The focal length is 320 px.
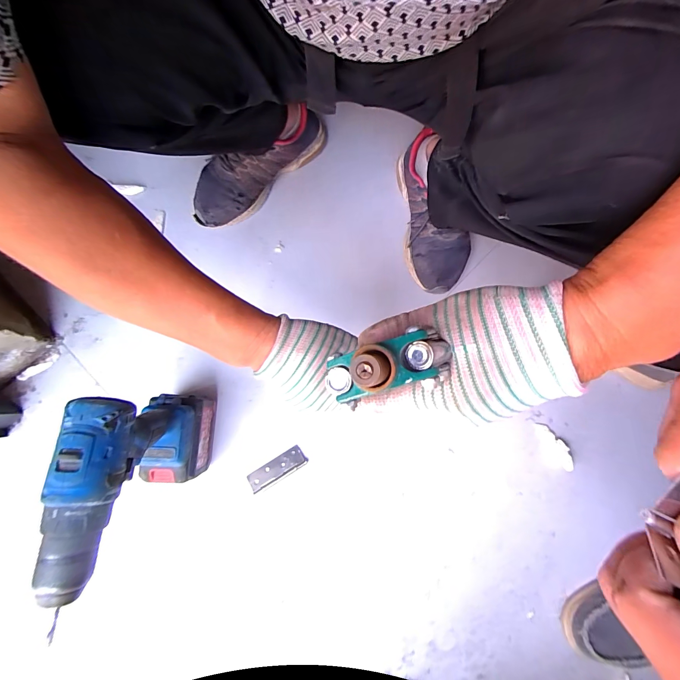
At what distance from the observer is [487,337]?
0.624ft

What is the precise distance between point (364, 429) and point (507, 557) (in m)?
0.30

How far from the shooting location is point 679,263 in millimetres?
152

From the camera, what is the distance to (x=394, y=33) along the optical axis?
0.26m

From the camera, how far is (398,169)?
2.013ft

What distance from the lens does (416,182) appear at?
529mm

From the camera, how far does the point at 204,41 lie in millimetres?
270

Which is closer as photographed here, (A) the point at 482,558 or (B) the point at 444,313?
(B) the point at 444,313

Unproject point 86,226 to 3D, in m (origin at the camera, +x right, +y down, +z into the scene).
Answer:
(-0.171, -0.076, 0.218)

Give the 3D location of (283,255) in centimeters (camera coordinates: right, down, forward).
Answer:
(-10.2, -15.2, 58.1)

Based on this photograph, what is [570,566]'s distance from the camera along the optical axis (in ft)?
1.65

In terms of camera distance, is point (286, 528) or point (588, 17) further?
point (286, 528)

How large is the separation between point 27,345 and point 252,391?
33.5cm

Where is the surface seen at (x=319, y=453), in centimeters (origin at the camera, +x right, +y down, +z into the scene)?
(-3.3, 18.2, 51.9)

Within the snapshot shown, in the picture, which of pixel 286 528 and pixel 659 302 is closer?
pixel 659 302

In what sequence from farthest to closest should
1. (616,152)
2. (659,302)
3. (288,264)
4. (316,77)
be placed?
(288,264), (316,77), (616,152), (659,302)

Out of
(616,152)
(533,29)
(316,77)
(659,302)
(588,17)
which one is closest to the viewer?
(659,302)

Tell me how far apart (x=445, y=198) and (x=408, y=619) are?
0.62 metres

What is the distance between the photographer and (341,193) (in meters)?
0.63

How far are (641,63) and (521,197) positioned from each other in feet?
0.30

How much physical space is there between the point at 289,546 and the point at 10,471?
46.6 centimetres

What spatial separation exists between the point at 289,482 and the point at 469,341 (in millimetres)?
404

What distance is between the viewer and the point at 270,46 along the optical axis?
0.31m
